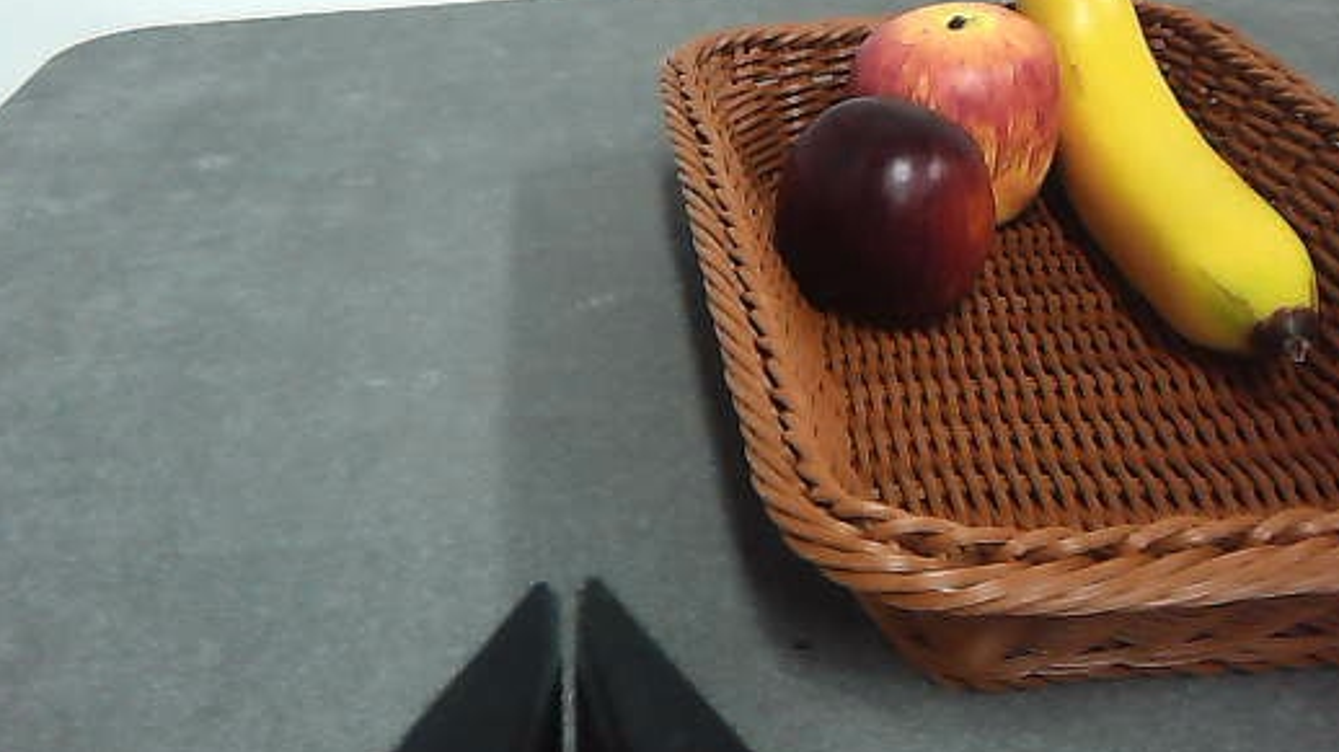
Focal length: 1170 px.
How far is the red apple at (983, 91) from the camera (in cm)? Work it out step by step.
True size ≈ 6.6 cm
Opposite edges: (900, 16), (1051, 153)
Apparent size = √((1051 - 900)² + (153 - 16)²) = 204 px
Depth = focal length · true size / apparent size = 1170 · 6.6 / 204 = 37.9 cm
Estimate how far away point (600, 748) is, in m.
0.098
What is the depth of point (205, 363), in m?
0.385
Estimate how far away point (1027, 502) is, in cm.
28.9
